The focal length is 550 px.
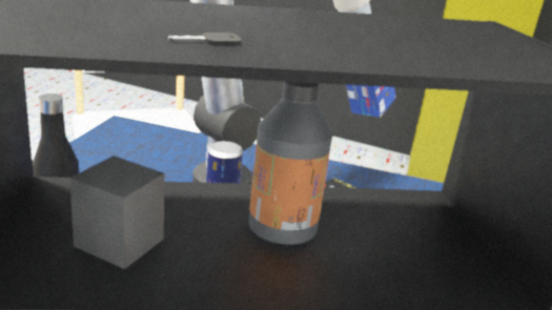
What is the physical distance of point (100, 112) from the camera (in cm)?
204.9

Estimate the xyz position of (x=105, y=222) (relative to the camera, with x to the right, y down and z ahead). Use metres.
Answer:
(-0.136, 0.054, 0.429)

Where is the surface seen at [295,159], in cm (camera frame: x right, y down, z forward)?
(1.6, 0.4, 46.3)

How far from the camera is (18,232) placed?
46.5 cm

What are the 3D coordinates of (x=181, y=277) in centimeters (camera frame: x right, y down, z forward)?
(-7.6, 9.9, 43.7)

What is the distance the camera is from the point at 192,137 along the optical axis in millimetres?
1182

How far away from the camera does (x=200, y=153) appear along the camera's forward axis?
110.9cm

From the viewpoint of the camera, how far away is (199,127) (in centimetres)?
93.5

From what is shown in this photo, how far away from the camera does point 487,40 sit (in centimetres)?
46.7

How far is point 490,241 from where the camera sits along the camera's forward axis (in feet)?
1.74

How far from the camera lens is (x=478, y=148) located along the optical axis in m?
0.56

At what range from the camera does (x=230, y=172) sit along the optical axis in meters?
0.82
